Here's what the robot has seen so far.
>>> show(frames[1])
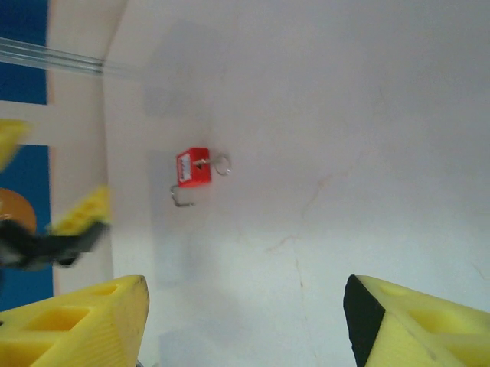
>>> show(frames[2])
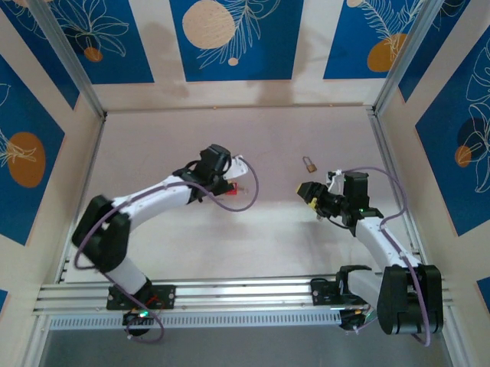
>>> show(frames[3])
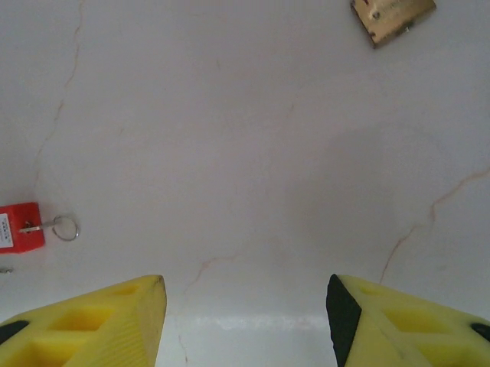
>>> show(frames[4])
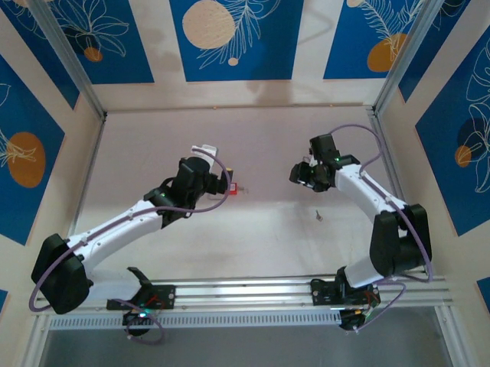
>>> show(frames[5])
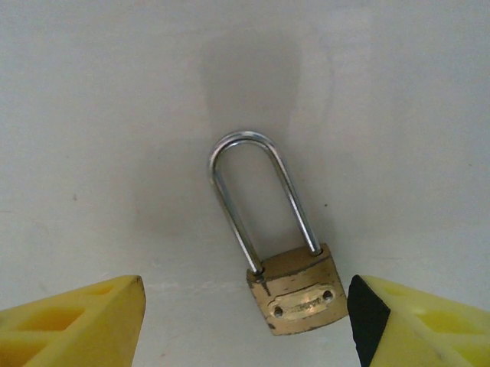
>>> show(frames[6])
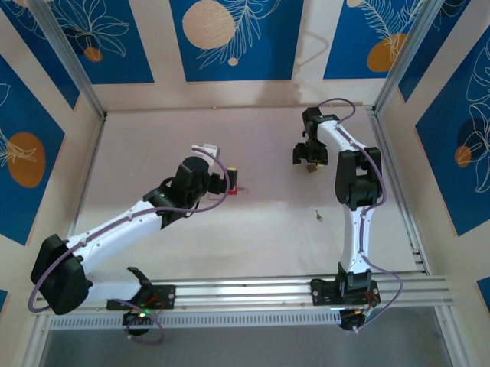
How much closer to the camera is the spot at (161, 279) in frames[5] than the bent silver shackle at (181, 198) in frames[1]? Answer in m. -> 0.28 meters
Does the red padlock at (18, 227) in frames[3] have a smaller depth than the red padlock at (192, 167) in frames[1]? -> yep
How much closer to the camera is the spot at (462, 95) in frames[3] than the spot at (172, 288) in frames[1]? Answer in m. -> 0.28 meters
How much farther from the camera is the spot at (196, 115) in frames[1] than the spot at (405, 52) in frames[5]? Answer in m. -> 0.27 meters
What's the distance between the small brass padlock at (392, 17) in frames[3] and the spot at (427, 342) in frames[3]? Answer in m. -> 0.14 meters
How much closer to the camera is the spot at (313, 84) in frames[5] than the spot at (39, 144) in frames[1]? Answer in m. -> 0.66 meters
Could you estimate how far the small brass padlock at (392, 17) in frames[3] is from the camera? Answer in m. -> 0.14 meters
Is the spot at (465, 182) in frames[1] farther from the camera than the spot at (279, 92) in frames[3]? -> nope
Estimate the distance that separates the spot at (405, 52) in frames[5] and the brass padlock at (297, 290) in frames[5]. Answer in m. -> 0.08 meters
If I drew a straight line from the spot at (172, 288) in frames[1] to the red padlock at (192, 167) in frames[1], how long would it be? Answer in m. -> 0.20 meters
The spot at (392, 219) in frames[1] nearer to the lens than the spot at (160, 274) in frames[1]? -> yep
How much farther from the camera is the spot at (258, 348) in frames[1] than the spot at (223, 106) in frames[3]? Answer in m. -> 0.07 meters
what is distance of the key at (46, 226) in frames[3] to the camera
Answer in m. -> 0.24 meters
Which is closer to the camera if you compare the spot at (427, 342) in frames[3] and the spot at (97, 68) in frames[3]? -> the spot at (427, 342) in frames[3]
